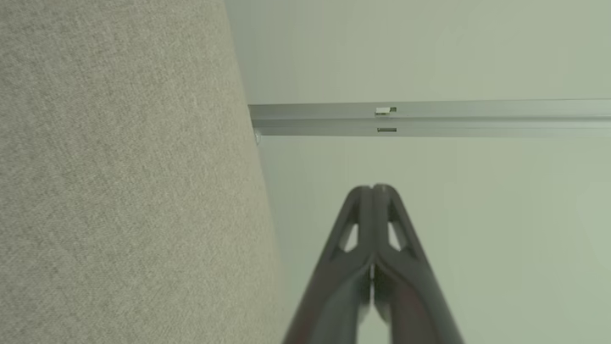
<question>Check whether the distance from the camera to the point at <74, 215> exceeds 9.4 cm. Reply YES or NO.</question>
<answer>YES</answer>
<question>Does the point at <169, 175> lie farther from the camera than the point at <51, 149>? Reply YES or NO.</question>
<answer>YES</answer>
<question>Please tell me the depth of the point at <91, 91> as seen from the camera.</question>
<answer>21.1 cm</answer>
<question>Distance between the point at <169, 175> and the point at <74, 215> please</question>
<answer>7.7 cm</answer>
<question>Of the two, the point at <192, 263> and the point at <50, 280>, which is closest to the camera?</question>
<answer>The point at <50, 280></answer>
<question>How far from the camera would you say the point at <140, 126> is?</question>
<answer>24.8 cm</answer>
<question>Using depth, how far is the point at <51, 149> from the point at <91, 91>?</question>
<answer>3.6 cm</answer>
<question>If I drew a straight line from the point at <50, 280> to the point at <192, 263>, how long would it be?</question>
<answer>11.7 cm</answer>
